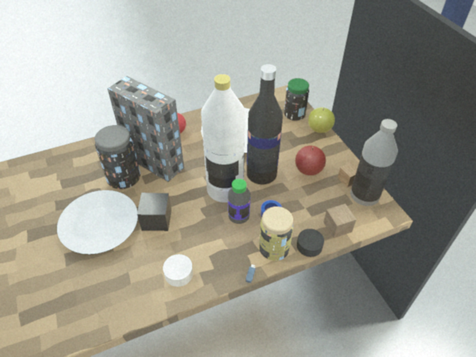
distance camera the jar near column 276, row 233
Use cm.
82.9 centimeters

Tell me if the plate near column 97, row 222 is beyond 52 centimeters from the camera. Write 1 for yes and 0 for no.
1

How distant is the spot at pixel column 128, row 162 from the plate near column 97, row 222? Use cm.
14.9 centimeters

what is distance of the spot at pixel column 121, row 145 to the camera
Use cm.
93.7 centimeters

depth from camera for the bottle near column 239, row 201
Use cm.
90.9 centimeters

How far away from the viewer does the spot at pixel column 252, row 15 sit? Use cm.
296.5 centimeters

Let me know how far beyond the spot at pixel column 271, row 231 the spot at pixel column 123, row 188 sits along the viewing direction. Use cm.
19.6 centimeters

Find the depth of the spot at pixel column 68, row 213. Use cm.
96.3 centimeters

